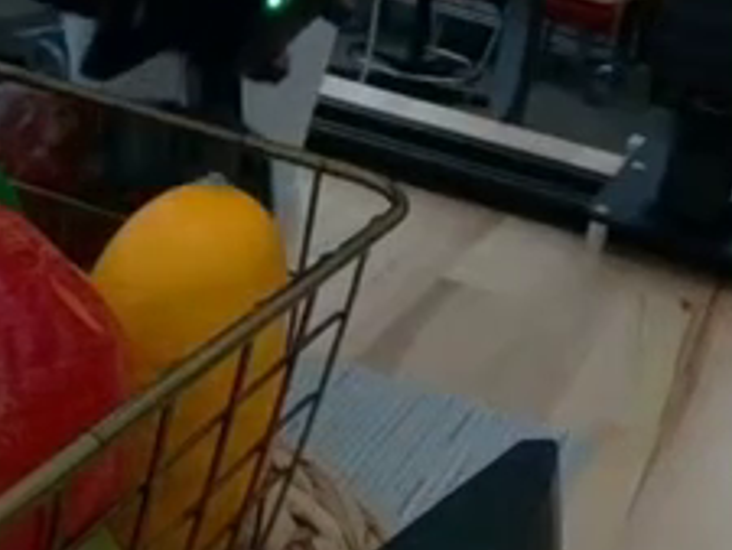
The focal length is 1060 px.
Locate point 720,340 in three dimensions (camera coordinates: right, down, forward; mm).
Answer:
(192, 35, 550)

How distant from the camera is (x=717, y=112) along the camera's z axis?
1.975ft

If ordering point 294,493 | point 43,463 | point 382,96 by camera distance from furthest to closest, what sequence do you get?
point 382,96
point 294,493
point 43,463

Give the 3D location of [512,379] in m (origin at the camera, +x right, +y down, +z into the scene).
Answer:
(0.069, 0.048, 0.491)

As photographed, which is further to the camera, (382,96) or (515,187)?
(382,96)

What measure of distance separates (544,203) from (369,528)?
0.35 metres

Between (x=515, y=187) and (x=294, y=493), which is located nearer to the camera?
(x=294, y=493)

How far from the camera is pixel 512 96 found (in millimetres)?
2588

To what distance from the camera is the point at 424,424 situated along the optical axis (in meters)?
0.45

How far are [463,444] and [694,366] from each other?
15.4cm

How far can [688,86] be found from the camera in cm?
59.6

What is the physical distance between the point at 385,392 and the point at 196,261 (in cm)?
21.9

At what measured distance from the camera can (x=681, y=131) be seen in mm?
619

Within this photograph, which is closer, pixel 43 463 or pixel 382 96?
pixel 43 463

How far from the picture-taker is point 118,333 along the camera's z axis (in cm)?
21.0

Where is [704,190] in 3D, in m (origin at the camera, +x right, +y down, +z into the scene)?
(0.206, -0.053, 0.623)

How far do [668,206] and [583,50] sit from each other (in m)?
3.12

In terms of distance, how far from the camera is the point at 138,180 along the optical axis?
35.6 cm

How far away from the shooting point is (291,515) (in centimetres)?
36.6

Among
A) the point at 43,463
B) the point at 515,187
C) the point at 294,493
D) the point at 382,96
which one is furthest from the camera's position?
the point at 382,96

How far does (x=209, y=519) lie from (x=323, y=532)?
8.9 cm

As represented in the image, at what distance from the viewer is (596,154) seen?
0.76 metres

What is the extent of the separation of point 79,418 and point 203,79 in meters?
0.23
